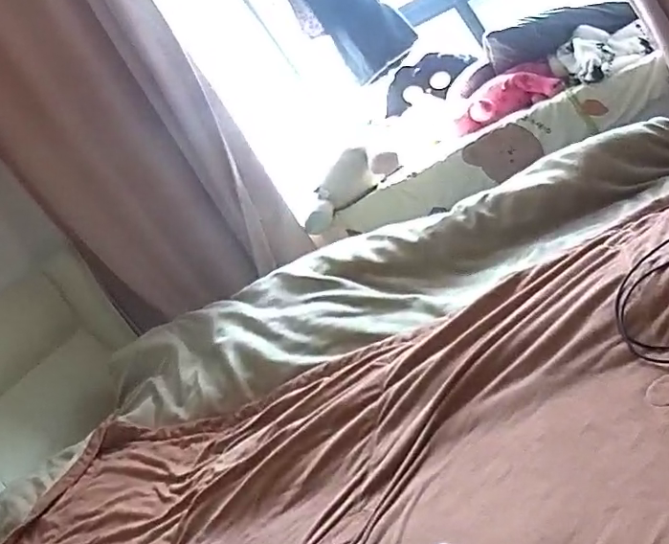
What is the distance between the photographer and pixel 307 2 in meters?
1.968

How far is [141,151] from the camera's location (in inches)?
66.77

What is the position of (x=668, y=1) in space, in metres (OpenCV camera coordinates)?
(0.836, -0.789, 1.325)

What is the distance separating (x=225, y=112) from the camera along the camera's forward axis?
1.643m

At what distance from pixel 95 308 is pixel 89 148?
1.815 feet

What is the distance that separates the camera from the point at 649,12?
4.465 ft

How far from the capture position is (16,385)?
1.544 meters

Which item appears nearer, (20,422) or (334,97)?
(20,422)

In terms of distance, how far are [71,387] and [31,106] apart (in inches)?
34.46

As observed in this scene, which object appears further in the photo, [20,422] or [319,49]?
[319,49]

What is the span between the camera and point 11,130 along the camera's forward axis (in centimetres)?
168.9

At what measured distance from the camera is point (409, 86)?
1.984 metres

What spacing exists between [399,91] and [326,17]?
368 millimetres

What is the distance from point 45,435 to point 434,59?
5.548ft

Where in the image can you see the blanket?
[499, 458]

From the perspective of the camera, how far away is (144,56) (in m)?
1.511

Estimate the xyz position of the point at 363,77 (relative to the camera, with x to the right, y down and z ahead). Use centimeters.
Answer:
(8.4, -68.5, 202.3)
